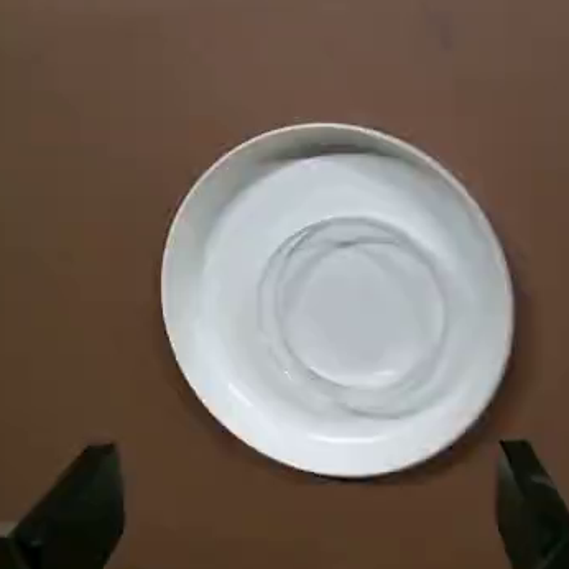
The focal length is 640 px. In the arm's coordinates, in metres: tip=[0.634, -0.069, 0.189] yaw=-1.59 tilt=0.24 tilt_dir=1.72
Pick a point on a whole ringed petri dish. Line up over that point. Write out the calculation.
Whole ringed petri dish: pixel (337, 298)
Where the gripper would land: (415, 278)
Error right in the picture: about -0.042 m
Error up in the picture: about -0.013 m
Picture right, in the arm's axes = (cos(yaw), sin(yaw)) = (cos(-1.59), sin(-1.59)) = (-0.019, -1.000)
Picture up, in the arm's axes = (-sin(yaw), cos(yaw)) = (1.000, -0.019)
Move = error right * picture right + error up * picture up = -0.042 * (-0.019, -1.000) + (-0.013) * (1.000, -0.019) = (-0.012, 0.042) m
Goal = tip + move = (0.634, -0.069) + (-0.012, 0.042) = (0.622, -0.027) m
Distance to move = sqrt((-0.012)^2 + 0.042^2) = 0.044 m
Lined up to begin with (within 0.02 m)? 0.044 >= 0.02, so no
